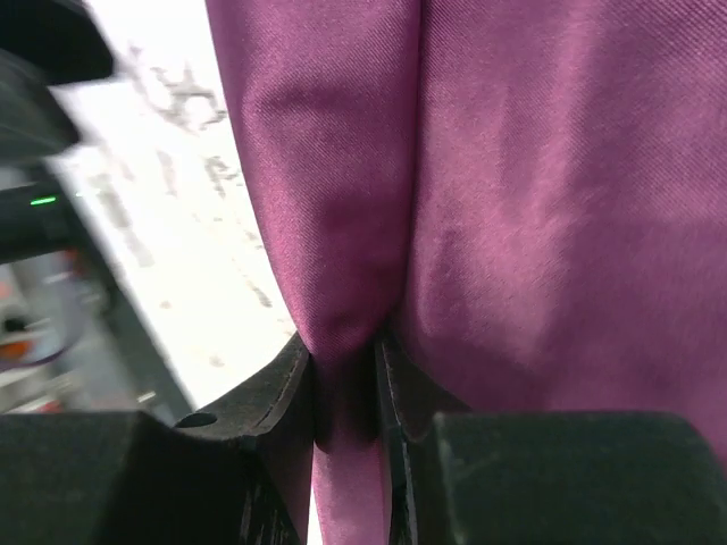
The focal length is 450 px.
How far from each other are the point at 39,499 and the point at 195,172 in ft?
0.654

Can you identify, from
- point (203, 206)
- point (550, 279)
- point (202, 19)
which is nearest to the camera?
point (550, 279)

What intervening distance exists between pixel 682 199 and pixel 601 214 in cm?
1.4

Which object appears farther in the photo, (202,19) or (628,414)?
(202,19)

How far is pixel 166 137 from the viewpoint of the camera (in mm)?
220

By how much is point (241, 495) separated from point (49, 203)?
424 millimetres

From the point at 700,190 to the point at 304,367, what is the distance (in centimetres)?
8.9

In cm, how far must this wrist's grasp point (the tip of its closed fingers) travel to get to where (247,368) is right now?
11.4

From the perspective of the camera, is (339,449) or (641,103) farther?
(339,449)

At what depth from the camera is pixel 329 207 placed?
0.356 ft

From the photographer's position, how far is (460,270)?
0.381 ft

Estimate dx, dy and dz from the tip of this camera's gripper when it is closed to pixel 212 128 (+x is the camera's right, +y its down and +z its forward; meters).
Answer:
(-0.059, -0.081, 0.039)

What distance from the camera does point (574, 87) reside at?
0.085 metres

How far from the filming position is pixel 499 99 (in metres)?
0.099

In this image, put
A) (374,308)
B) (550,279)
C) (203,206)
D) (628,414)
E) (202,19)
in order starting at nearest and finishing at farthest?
(628,414) < (550,279) < (374,308) < (202,19) < (203,206)

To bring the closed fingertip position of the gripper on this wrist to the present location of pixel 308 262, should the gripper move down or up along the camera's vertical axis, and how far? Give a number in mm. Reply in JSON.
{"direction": "up", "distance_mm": 23}

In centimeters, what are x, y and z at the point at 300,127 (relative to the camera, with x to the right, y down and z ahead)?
(-1.5, -3.4, 10.4)

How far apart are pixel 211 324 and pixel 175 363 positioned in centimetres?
9.4

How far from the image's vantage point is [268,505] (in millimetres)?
72

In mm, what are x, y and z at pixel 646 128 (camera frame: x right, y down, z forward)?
(51, -27, 80)

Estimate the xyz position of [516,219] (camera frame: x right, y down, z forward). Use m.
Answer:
(0.035, -0.013, 0.103)

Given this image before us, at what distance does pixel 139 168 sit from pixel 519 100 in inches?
9.13

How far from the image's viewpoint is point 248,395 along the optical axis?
0.087 meters

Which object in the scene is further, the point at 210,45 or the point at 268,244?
the point at 210,45

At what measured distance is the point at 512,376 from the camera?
0.117 meters

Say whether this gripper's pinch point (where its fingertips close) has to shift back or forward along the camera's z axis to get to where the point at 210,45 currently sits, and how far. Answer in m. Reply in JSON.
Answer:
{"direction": "forward", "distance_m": 0.020}

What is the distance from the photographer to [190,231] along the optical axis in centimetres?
23.5
